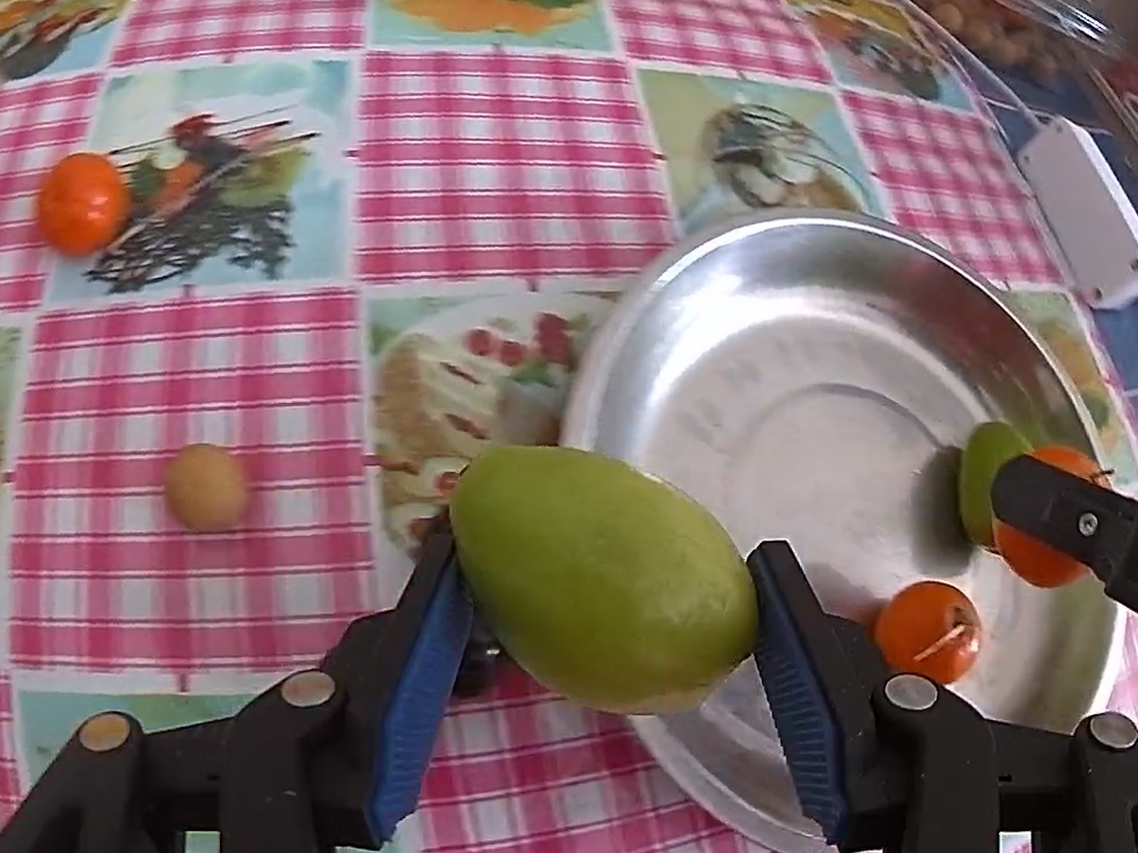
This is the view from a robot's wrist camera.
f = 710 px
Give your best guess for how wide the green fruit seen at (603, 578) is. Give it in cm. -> It's about 5.0 centimeters across.
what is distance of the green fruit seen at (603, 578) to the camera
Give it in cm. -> 9.5 centimeters.
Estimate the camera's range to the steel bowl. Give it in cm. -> I'd estimate 26.6 centimeters.
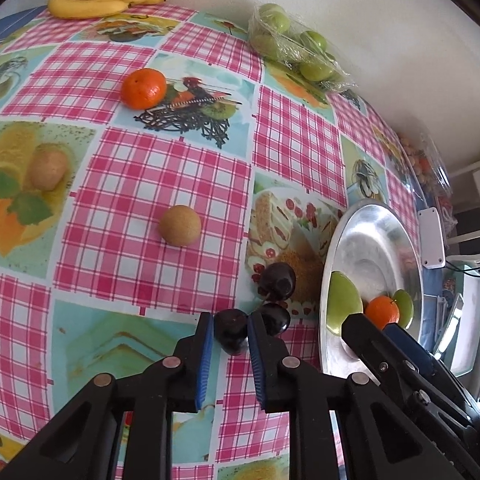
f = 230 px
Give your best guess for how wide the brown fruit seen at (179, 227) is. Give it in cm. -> It's about 2.5 centimeters across.
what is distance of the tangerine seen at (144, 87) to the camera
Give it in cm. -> 12.4 centimeters.
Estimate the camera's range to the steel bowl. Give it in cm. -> I'd estimate 23.5 centimeters.
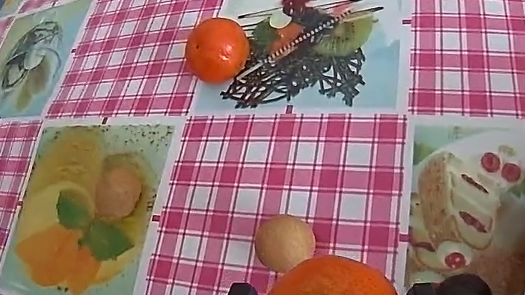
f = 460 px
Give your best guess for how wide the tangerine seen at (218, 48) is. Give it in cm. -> It's about 3.7 centimeters across.
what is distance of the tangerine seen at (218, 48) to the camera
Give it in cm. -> 23.6 centimeters.
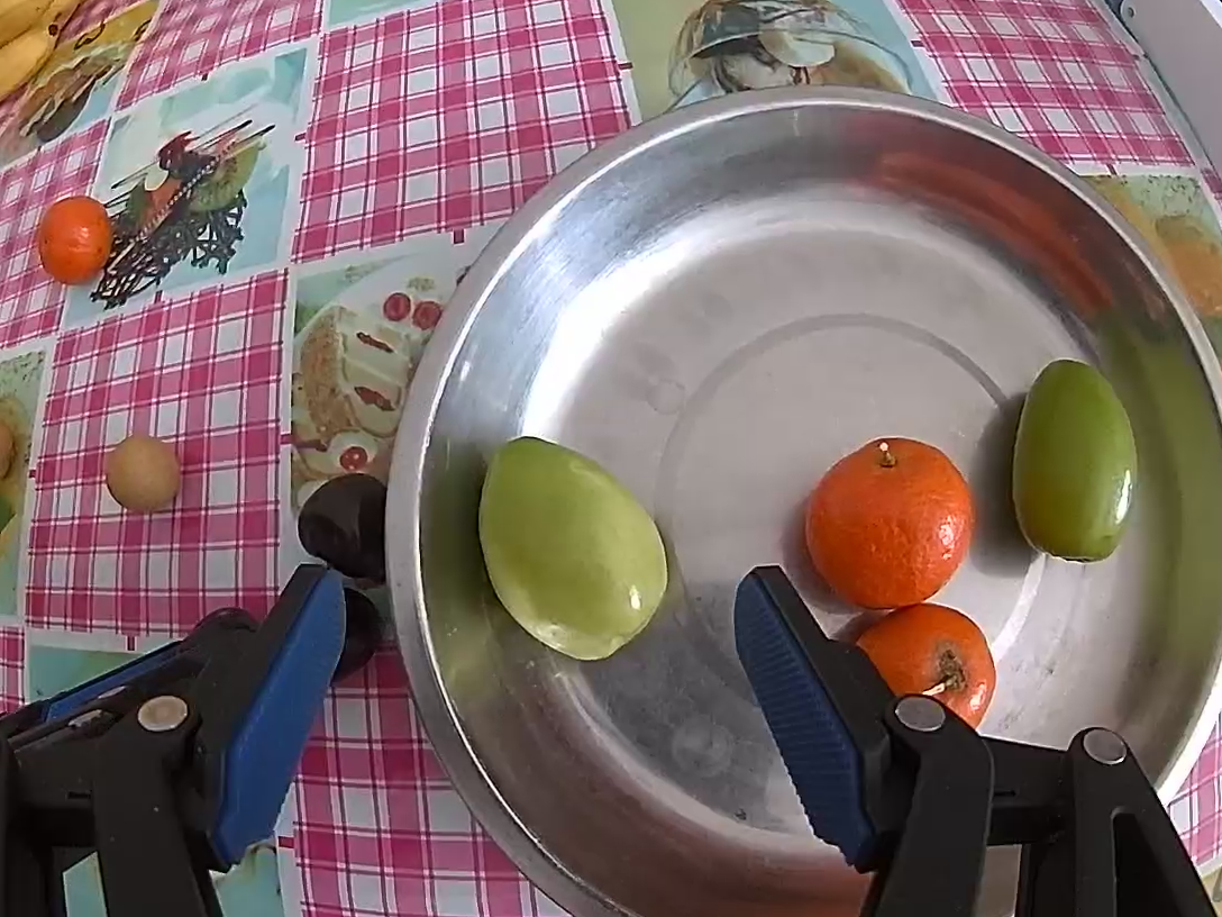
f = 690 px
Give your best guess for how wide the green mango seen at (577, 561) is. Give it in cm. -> It's about 5.1 centimeters across.
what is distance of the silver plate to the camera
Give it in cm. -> 19.3 centimeters.
